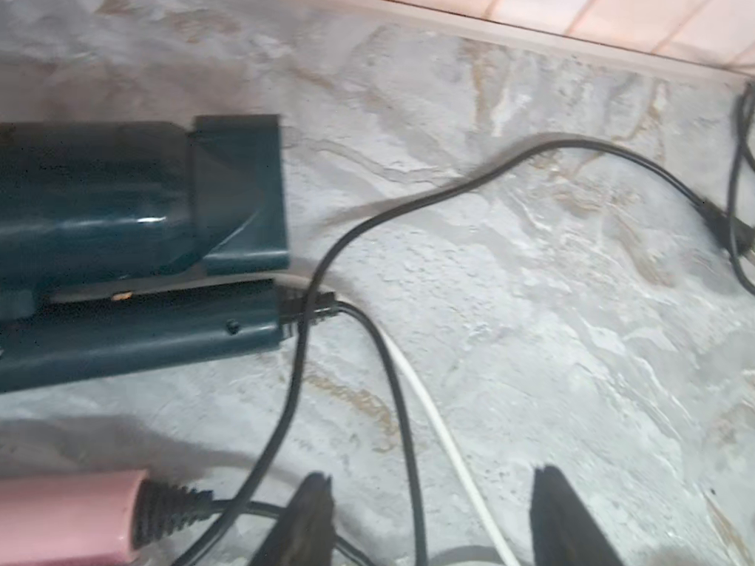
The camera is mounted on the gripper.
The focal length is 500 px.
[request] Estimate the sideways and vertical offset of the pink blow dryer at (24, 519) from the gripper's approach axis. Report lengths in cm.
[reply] It's 15.4 cm left and 9.3 cm down in the gripper's frame.
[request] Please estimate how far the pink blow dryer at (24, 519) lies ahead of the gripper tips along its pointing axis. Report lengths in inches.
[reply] Roughly 2.2 in.
